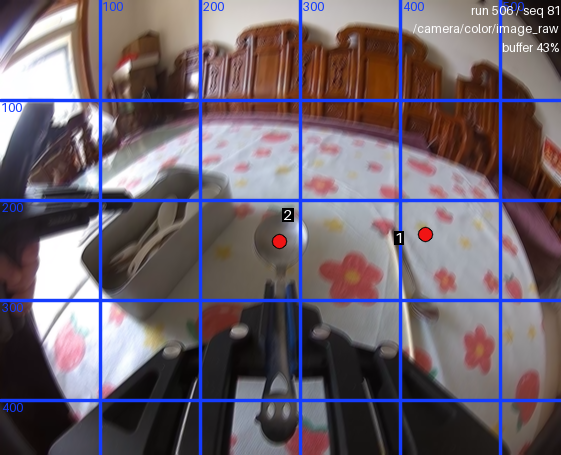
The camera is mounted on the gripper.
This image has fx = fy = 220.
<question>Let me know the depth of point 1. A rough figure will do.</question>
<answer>About 254 millimetres</answer>
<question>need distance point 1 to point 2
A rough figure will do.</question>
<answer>About 224 millimetres</answer>
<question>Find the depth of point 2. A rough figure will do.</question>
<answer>About 164 millimetres</answer>
